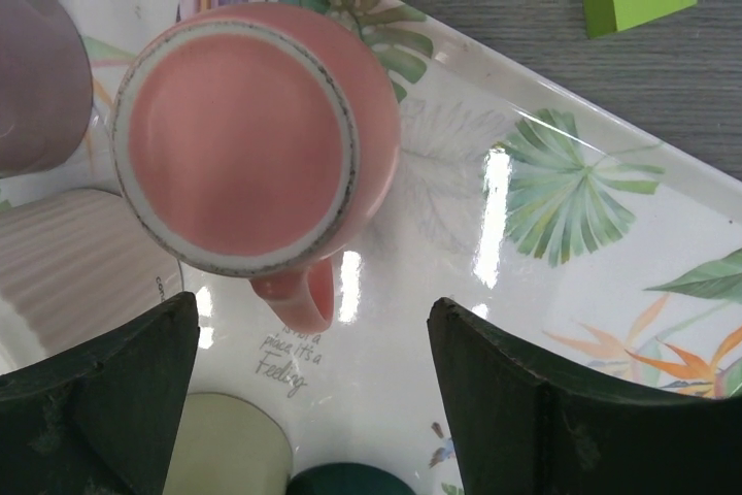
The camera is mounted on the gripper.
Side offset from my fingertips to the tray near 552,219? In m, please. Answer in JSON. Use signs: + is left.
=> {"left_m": -0.106}
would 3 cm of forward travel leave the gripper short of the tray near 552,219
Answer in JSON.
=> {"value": true}
